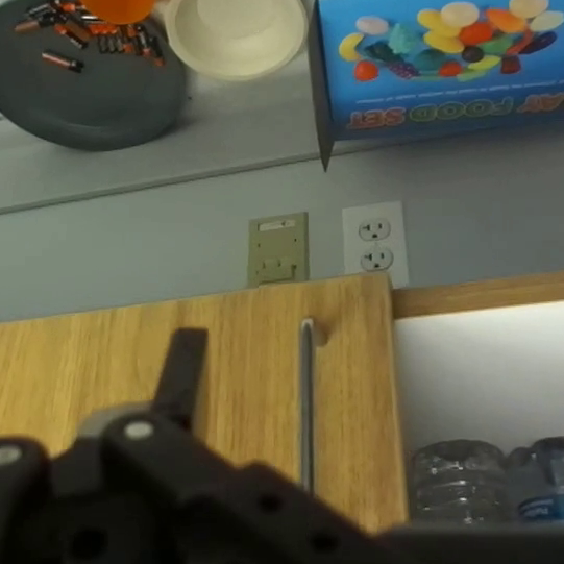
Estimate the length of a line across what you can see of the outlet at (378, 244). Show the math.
Actual size ≈ 6.7 cm
Edges: (343, 246), (406, 244)
Size in the image = √((406 − 343)² + (246 − 244)²) = 63 px
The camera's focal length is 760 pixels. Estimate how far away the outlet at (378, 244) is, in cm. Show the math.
Distance = focal length × actual size ÷ size in the image = 760 × 6.7 ÷ 63 = 80.8 cm
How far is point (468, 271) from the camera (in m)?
0.780
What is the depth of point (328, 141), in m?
0.770
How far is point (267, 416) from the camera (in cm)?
37.2
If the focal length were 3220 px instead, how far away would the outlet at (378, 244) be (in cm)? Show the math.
Distance = focal length × actual size ÷ size in the image = 3220 × 6.7 ÷ 63 = 342.4 cm
